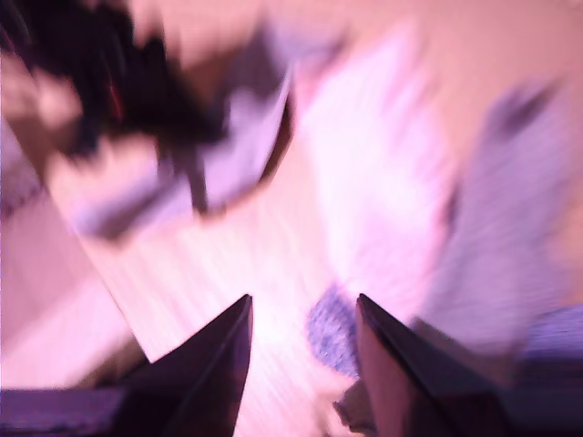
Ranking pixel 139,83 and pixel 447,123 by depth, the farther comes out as pixel 447,123.
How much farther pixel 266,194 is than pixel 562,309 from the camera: 60 millimetres.
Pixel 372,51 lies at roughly 315 millimetres from the camera.
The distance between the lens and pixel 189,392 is 78 millimetres.
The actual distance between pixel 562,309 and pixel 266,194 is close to 190 millimetres.
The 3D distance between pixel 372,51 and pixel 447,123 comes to 84 millimetres.
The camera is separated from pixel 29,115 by 351 millimetres.
